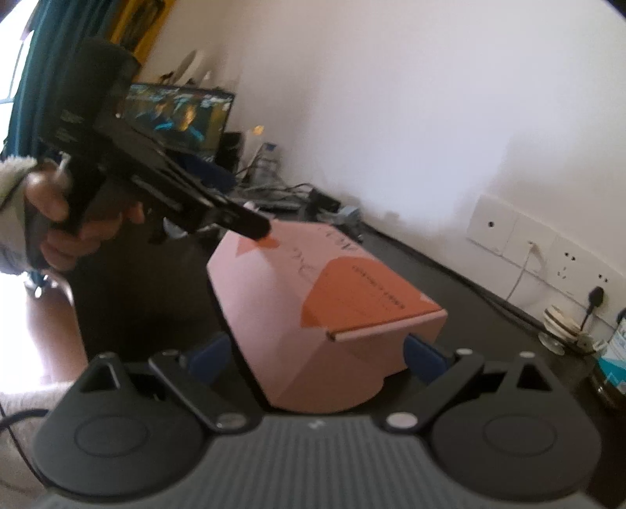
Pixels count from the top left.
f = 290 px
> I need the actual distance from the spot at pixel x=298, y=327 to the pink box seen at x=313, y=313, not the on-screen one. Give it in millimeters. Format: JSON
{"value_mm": 11}
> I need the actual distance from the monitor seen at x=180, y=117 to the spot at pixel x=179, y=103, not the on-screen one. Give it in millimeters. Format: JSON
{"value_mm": 42}
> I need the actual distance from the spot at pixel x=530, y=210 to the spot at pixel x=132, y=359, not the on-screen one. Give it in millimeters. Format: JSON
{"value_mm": 591}
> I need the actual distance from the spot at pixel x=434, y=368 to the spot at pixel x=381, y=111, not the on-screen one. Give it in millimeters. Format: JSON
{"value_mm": 629}
